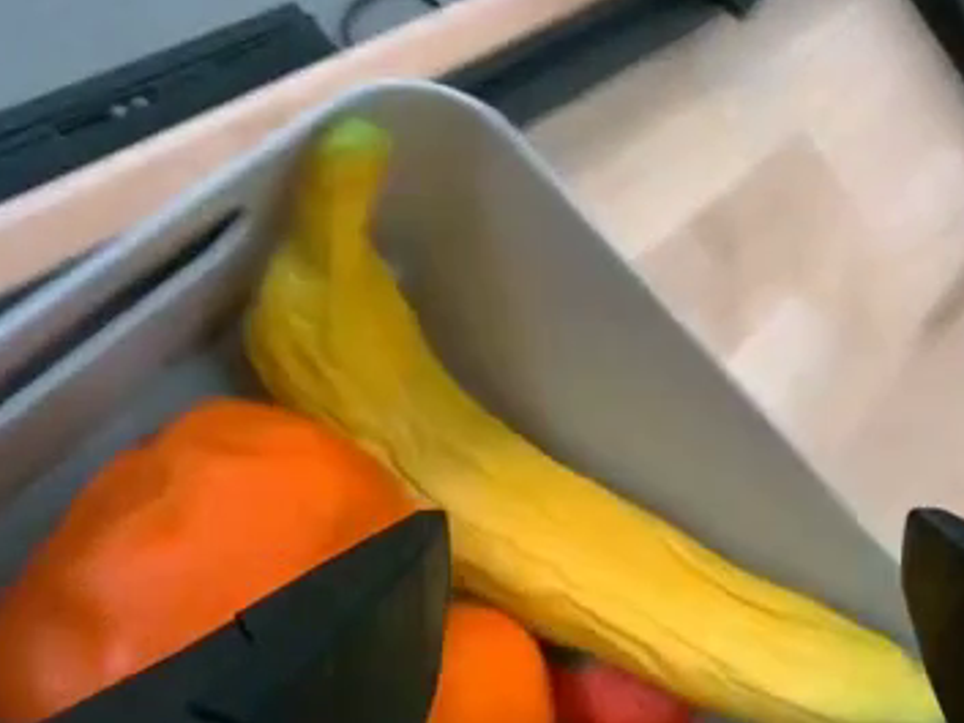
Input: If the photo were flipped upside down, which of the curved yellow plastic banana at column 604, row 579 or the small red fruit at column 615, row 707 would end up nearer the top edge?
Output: the small red fruit
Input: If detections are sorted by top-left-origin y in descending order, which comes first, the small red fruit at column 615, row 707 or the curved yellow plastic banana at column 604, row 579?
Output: the small red fruit
